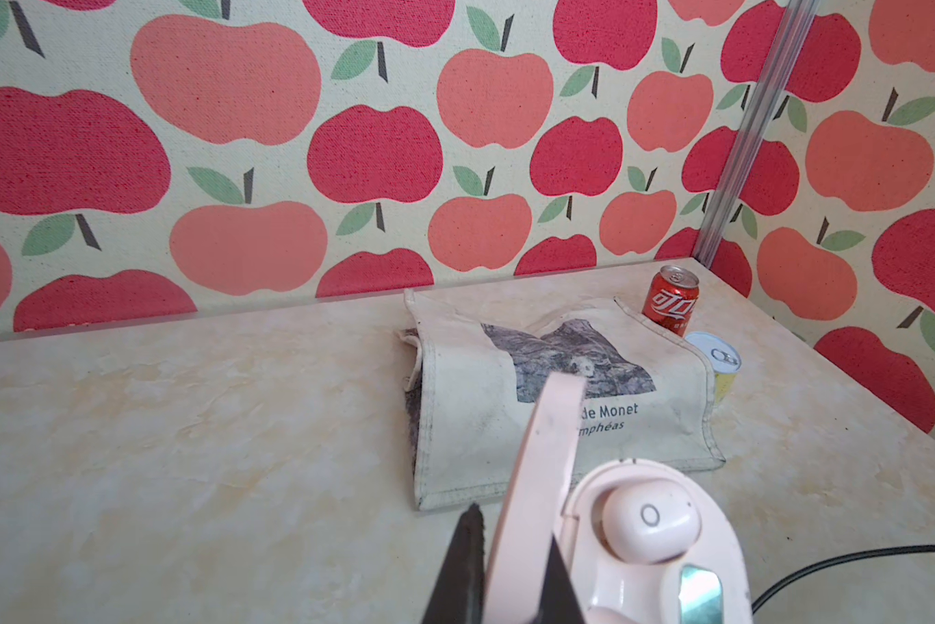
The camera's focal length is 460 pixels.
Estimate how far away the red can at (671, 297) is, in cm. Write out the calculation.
Actual size ≈ 8.2 cm
Edges: (662, 326), (682, 268)
Size in the image = √((682 - 662)² + (326 - 268)²) = 61 px
Depth = focal length × actual size / size in the image = 460 × 8.2 / 61 = 61.8 cm
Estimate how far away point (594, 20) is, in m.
0.69
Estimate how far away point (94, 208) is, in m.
0.53
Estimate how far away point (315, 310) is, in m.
0.65
